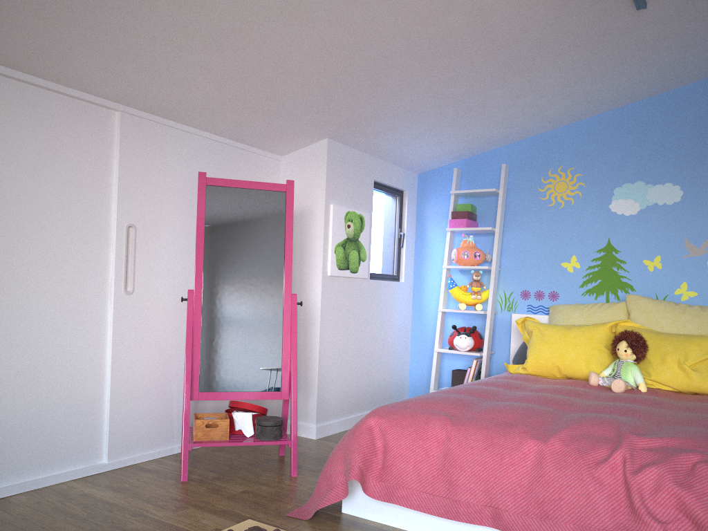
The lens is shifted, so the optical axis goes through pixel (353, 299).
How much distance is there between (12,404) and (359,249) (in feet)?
7.30

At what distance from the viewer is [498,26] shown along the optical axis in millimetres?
2738

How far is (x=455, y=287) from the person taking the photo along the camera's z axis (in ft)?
14.0

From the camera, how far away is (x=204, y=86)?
9.41 ft

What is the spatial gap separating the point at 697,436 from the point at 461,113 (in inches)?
90.1

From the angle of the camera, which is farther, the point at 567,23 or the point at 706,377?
the point at 706,377

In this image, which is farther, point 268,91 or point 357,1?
point 268,91

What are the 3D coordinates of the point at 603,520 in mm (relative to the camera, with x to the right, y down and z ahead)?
(780, 692, 1910)

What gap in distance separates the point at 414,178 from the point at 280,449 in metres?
2.38

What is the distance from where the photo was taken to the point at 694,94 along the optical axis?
3732 mm

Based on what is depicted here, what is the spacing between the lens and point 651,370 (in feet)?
10.4

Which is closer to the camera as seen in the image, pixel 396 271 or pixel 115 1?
pixel 115 1

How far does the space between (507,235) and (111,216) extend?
8.74 ft

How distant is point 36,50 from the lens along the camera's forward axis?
239 centimetres

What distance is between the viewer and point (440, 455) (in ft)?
7.54

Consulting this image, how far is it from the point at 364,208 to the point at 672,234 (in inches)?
76.3

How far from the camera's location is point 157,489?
8.93 ft

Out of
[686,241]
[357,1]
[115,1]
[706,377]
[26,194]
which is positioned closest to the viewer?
[115,1]

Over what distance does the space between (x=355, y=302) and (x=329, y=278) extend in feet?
1.12

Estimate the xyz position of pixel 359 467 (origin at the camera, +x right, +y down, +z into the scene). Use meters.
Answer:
(0.02, 0.64, 2.32)

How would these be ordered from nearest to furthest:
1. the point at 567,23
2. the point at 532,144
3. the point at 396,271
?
the point at 567,23, the point at 532,144, the point at 396,271

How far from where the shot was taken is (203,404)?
3.47m

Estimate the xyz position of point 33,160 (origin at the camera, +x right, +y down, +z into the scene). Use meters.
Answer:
(-1.37, -0.59, 2.61)
